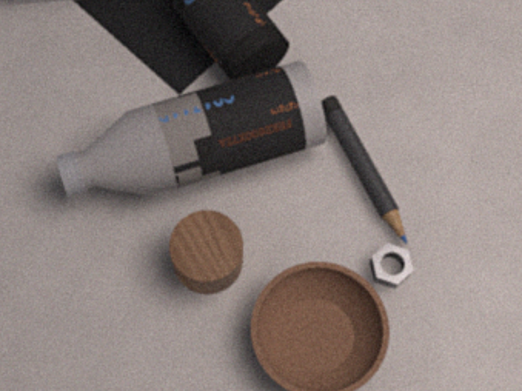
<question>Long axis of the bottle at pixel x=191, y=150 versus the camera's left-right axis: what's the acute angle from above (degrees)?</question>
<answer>18 deg</answer>
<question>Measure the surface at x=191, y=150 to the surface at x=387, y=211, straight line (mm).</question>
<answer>145 millimetres</answer>
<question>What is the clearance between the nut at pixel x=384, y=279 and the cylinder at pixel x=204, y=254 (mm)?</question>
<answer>89 millimetres</answer>
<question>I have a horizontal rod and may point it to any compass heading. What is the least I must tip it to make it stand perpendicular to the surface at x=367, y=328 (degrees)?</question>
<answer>41 deg</answer>
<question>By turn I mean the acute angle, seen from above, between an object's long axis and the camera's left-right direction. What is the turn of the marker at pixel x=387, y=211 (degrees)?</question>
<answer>64 deg</answer>
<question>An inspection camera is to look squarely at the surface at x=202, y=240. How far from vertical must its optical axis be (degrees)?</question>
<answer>0 deg</answer>
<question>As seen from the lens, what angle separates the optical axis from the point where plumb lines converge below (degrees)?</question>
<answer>19 deg</answer>
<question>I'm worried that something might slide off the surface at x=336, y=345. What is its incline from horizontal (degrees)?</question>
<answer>0 deg</answer>
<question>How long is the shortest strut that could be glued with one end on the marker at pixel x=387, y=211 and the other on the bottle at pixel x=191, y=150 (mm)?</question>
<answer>10 millimetres</answer>
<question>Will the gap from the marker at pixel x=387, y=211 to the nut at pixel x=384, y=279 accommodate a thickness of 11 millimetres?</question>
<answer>no</answer>
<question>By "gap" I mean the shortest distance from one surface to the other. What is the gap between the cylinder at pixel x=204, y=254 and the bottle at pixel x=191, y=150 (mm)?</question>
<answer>24 millimetres</answer>
